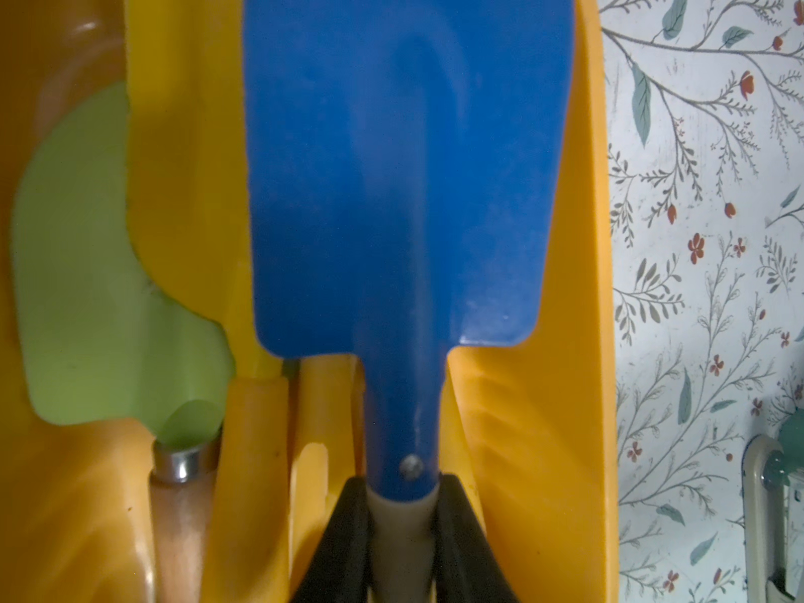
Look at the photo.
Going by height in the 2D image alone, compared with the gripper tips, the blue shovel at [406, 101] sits higher.
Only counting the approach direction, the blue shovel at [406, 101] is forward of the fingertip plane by 13 mm.
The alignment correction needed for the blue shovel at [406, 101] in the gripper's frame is 2 mm to the right and 91 mm up.
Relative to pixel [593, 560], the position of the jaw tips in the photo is higher.
